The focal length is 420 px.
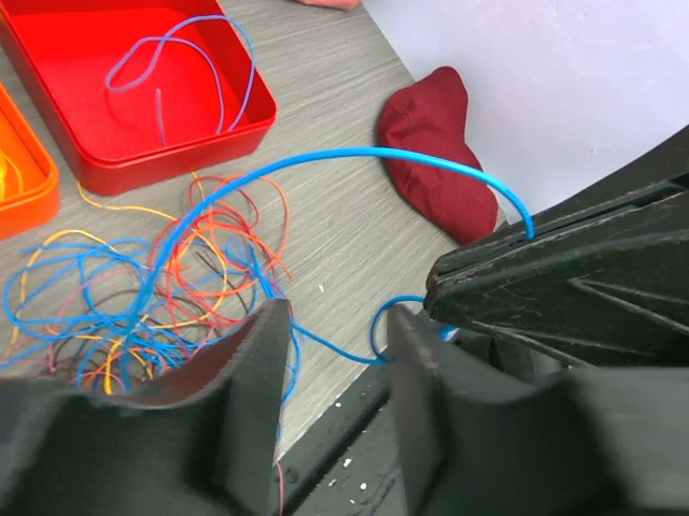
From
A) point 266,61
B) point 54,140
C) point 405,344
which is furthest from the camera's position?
point 266,61

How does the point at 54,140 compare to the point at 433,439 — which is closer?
the point at 433,439

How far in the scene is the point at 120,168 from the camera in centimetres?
32.8

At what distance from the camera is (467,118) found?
0.66 metres

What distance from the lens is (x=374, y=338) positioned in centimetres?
46.4

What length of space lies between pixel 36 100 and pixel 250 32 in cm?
25.6

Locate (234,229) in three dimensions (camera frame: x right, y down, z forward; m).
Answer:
(-0.109, -0.030, 0.414)

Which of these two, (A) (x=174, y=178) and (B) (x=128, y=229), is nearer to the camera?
(B) (x=128, y=229)

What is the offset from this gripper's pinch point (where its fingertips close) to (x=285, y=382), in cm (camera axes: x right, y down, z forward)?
(-5.3, 9.7, 24.9)

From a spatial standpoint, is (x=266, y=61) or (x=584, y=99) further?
(x=584, y=99)

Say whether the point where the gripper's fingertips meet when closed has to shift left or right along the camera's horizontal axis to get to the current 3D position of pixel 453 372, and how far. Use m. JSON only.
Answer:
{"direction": "right", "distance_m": 0.025}

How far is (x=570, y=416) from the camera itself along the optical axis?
0.117ft

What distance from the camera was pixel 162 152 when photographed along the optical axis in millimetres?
345

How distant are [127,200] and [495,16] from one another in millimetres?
524

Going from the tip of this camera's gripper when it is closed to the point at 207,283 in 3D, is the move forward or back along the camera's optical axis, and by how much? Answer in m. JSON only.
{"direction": "forward", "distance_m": 0.238}

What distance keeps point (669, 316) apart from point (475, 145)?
614 millimetres

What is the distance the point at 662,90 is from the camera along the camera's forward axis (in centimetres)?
49.3

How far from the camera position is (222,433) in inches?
2.51

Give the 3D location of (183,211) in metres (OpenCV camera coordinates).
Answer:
(-0.152, -0.046, 0.396)

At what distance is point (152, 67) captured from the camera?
0.39 metres

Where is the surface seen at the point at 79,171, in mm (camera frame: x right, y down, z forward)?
(-215, -72, 339)

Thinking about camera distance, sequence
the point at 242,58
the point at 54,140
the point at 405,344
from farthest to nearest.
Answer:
1. the point at 242,58
2. the point at 54,140
3. the point at 405,344

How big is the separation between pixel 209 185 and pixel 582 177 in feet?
1.66

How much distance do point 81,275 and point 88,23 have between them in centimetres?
25.1

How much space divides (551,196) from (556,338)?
58.7 centimetres

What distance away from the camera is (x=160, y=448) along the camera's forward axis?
0.163 ft

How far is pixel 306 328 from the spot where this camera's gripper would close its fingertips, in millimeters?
283
